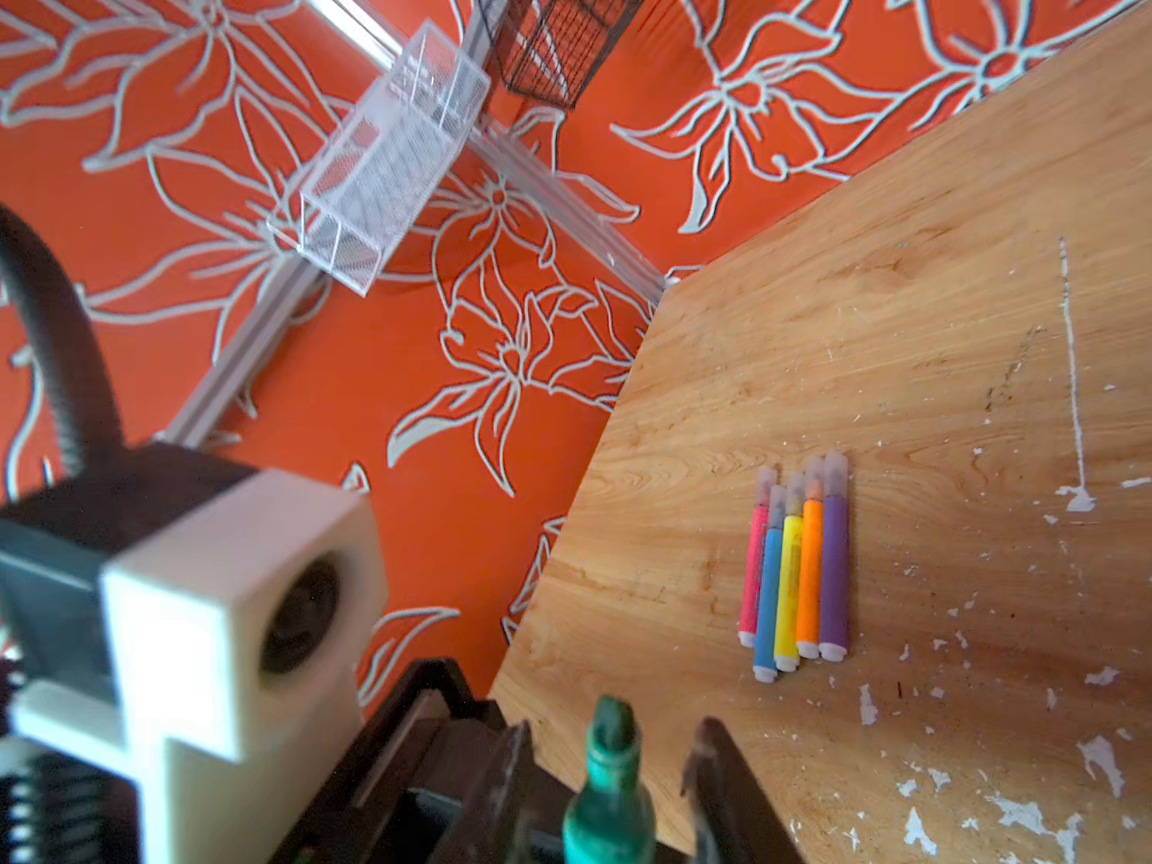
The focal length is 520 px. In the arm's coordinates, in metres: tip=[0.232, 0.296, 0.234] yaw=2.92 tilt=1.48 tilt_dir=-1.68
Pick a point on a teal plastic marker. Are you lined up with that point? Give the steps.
Teal plastic marker: at (608, 818)
Going straight down, the gripper lands at: (608, 747)
Gap right in the image ≈ 0.003 m
Gap up in the image ≈ -0.013 m
Image right, in the arm's axes = (cos(yaw), sin(yaw)) = (cos(2.92), sin(2.92)) = (-0.976, 0.220)
Image up, in the arm's axes = (-sin(yaw), cos(yaw)) = (-0.220, -0.976)
Move = gap right · image right + gap up · image up = 0.003 · (-0.976, 0.220) + (-0.013) · (-0.220, -0.976) = (0.000, 0.013) m
Target = tip + move = (0.232, 0.296) + (0.000, 0.013) = (0.232, 0.309) m
Length of the move = √(0.000² + 0.013²) = 0.013 m
Lined up (within 0.02 m)? 0.013 < 0.02, so yes
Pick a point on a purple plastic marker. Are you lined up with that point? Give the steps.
Purple plastic marker: at (835, 466)
Going straight down, the gripper lands at: (608, 747)
Gap right in the image ≈ 0.001 m
Gap up in the image ≈ 0.244 m
Image right, in the arm's axes = (cos(yaw), sin(yaw)) = (cos(2.92), sin(2.92)) = (-0.976, 0.220)
Image up, in the arm's axes = (-sin(yaw), cos(yaw)) = (-0.220, -0.976)
Move = gap right · image right + gap up · image up = 0.001 · (-0.976, 0.220) + 0.244 · (-0.220, -0.976) = (-0.055, -0.238) m
Target = tip + move = (0.232, 0.296) + (-0.055, -0.238) = (0.177, 0.058) m
Length of the move = √((-0.055)² + (-0.238)²) = 0.244 m
Lined up (within 0.02 m)? 0.244 ≥ 0.02, so no
